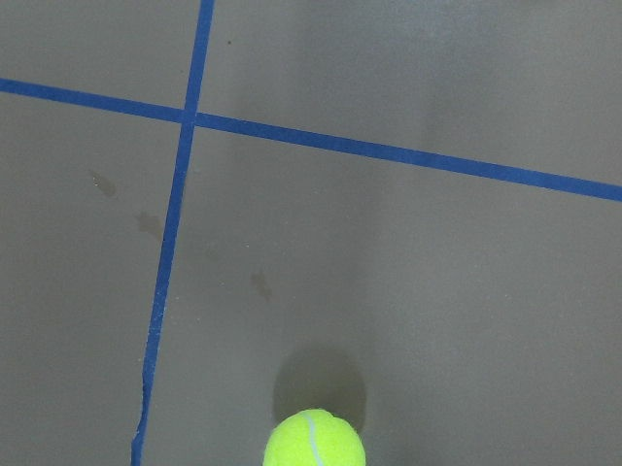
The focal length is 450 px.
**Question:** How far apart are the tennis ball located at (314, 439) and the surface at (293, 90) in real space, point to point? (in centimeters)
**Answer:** 23.8 cm

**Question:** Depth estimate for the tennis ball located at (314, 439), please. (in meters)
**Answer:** 0.288 m

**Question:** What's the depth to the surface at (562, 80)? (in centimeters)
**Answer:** 30.2 cm

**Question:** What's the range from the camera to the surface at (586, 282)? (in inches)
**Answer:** 12.3 in

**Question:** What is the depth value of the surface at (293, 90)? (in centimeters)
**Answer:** 32.2 cm

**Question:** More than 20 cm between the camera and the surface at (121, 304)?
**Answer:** yes

